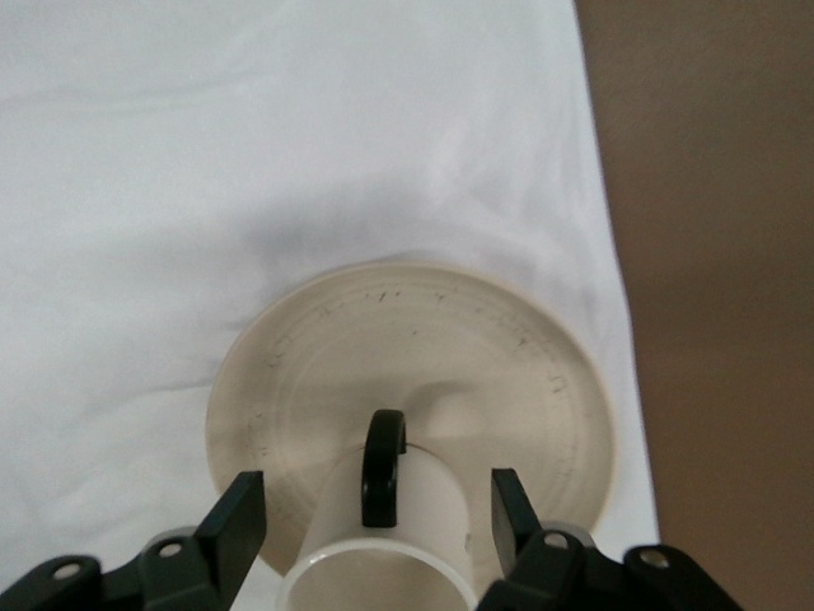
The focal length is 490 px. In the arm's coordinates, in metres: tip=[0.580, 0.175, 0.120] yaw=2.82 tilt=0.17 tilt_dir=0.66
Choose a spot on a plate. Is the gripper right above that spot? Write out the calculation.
Plate: pixel (420, 332)
Spot straight below the gripper: (408, 363)
Error right in the image: about 0.007 m
Error up in the image: about 0.018 m
Image right, in the arm's axes = (cos(yaw), sin(yaw)) = (cos(2.82), sin(2.82)) = (-0.949, 0.316)
Image up, in the arm's axes = (-sin(yaw), cos(yaw)) = (-0.316, -0.949)
Move = error right * image right + error up * image up = 0.007 * (-0.949, 0.316) + 0.018 * (-0.316, -0.949) = (-0.012, -0.015) m
Target = tip + move = (0.580, 0.175) + (-0.012, -0.015) = (0.568, 0.160) m
Distance to move = sqrt((-0.012)^2 + (-0.015)^2) = 0.019 m
Lined up (within 0.02 m)? 0.019 < 0.02, so yes
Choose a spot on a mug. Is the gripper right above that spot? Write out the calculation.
Mug: pixel (433, 508)
Spot straight below the gripper: (408, 363)
Error right in the image: about 0.016 m
Error up in the image: about -0.060 m
Image right, in the arm's axes = (cos(yaw), sin(yaw)) = (cos(2.82), sin(2.82)) = (-0.949, 0.316)
Image up, in the arm's axes = (-sin(yaw), cos(yaw)) = (-0.316, -0.949)
Move = error right * image right + error up * image up = 0.016 * (-0.949, 0.316) + (-0.060) * (-0.316, -0.949) = (0.004, 0.062) m
Target = tip + move = (0.580, 0.175) + (0.004, 0.062) = (0.584, 0.237) m
Distance to move = sqrt(0.004^2 + 0.062^2) = 0.062 m
Lined up (within 0.02 m)? 0.062 >= 0.02, so no
